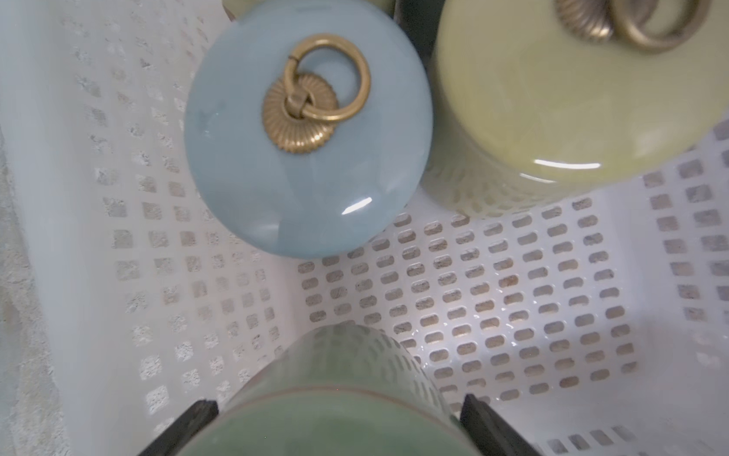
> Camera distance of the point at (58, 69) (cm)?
roughly 8.8 centimetres
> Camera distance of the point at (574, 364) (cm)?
roughly 16.2 centimetres
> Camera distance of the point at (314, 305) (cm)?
roughly 17.3 centimetres
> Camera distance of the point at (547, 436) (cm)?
roughly 15.9 centimetres
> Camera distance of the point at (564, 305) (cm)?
roughly 16.4 centimetres
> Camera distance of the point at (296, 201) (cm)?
roughly 8.1 centimetres
